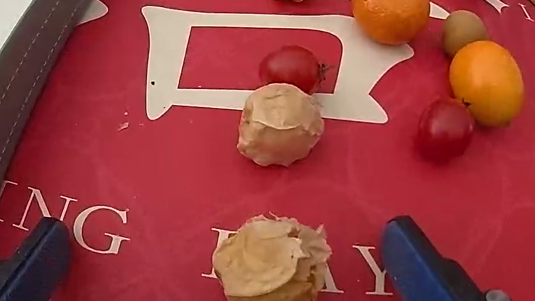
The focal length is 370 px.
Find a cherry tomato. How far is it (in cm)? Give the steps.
Pixel: (291, 68)
Opposite edges: (261, 60), (327, 74)
Size in pixels = √((327 − 261)² + (74 − 60)²) = 67 px
True size ≈ 2.5 cm
Distance = focal length × true size / size in pixels = 370 × 2.5 / 67 = 13.8 cm
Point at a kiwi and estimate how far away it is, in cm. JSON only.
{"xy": [463, 32], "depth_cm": 14.3}
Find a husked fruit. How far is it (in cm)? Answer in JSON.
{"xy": [270, 271], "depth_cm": 8.3}
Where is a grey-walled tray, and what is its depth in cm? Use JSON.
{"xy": [12, 43], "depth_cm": 11.5}
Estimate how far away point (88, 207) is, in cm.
11.8
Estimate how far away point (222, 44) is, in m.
0.162
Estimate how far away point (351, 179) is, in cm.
12.4
